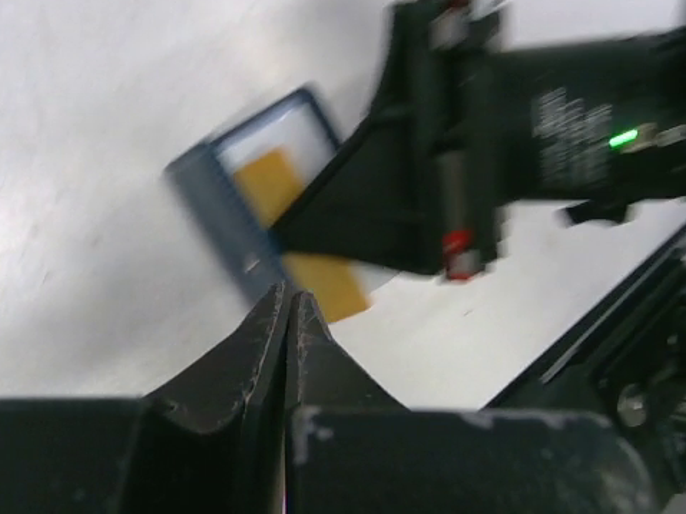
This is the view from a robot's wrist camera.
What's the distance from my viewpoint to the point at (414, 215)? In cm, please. The depth is 21.5 centimeters.
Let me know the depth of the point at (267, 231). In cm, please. Around 25.3 centimeters.
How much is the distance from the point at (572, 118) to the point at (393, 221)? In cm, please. Close to 7.5 centimeters.
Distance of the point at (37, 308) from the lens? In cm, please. Roughly 23.2 centimeters from the viewpoint.
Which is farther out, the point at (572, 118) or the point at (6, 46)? The point at (6, 46) lies farther out.
